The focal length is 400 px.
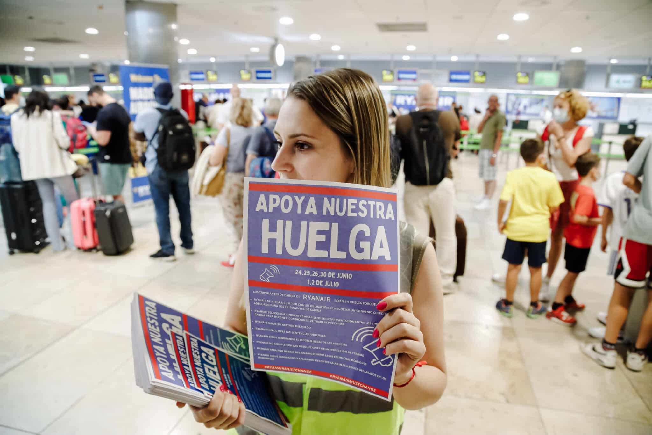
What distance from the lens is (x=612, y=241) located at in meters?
2.97

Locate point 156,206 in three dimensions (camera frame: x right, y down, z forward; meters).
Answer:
(-1.79, -0.12, 4.23)

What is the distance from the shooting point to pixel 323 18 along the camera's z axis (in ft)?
28.8

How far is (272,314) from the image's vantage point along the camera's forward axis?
2.27ft

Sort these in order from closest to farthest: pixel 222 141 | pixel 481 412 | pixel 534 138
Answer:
pixel 481 412, pixel 534 138, pixel 222 141

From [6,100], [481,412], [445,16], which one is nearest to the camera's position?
[481,412]

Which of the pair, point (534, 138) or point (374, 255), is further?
point (534, 138)

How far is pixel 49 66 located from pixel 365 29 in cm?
2042

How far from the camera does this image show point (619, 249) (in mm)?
2816

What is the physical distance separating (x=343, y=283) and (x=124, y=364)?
2.56 meters

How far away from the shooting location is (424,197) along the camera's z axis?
11.2 feet

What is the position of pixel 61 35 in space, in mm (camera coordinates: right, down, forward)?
(-7573, -5222, 11492)

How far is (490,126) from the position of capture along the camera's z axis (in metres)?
6.58

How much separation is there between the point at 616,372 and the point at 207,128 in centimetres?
1007

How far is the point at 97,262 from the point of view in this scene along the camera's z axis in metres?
4.35

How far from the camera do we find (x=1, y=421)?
2160 millimetres

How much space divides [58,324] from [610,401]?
3817mm

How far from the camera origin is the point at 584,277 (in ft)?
13.6

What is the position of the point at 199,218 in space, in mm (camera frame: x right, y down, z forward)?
(-1917, 15, 6086)

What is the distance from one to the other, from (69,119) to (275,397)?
19.3 ft

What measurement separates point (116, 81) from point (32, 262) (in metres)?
18.3

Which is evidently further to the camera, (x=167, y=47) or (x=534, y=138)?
(x=167, y=47)

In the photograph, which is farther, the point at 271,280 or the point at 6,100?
the point at 6,100
